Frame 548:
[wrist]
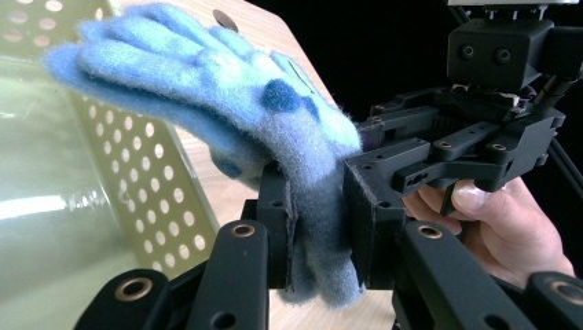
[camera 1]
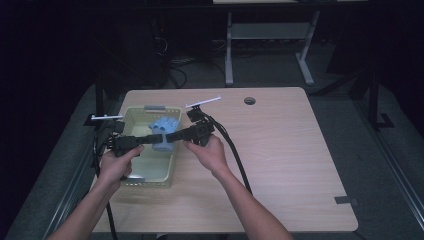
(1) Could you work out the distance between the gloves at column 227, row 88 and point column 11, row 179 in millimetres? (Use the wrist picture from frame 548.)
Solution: roughly 177 millimetres
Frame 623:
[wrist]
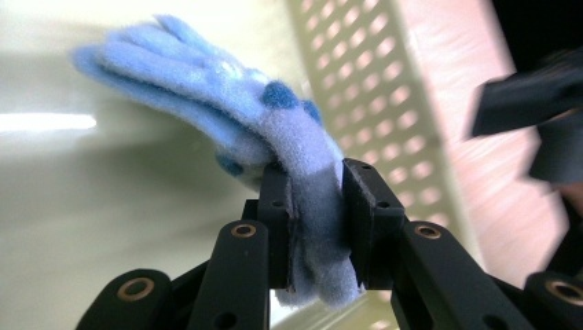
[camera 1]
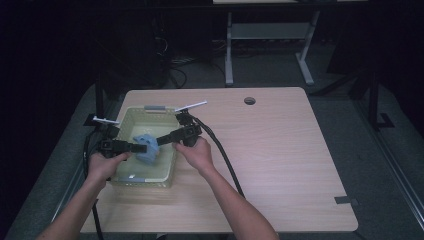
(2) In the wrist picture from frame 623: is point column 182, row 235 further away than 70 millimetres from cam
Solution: Yes.
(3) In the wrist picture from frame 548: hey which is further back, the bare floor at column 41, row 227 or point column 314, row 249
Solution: The bare floor at column 41, row 227 is the farther one.
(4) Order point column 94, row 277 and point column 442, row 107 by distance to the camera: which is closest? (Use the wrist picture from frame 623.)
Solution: Point column 94, row 277 is closer.
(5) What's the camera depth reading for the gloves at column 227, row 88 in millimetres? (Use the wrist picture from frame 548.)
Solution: Its depth is about 89 millimetres.
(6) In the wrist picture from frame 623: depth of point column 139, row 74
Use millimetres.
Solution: It's 83 millimetres away.
